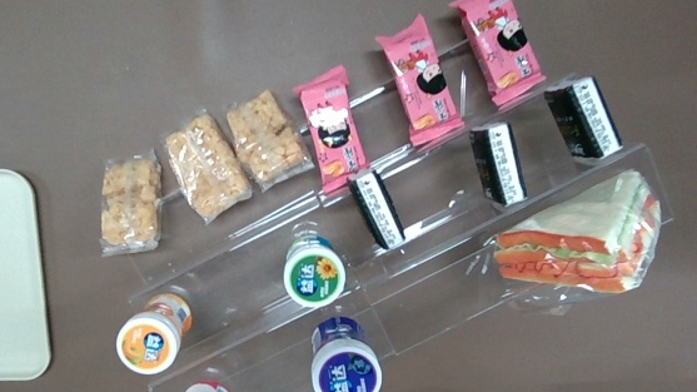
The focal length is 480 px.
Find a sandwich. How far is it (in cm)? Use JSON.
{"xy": [592, 242], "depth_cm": 35.1}
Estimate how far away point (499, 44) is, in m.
0.496
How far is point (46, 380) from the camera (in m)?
0.621
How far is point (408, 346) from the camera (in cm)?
61.5
